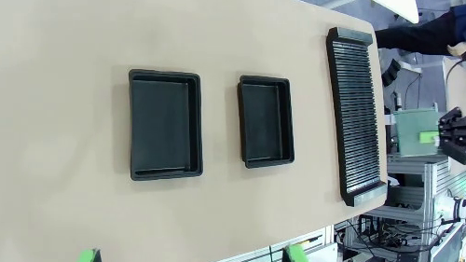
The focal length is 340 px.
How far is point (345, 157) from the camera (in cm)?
83.4
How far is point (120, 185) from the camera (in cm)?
58.1
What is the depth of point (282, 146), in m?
0.747
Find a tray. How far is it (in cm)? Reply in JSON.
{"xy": [166, 149], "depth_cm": 61.9}
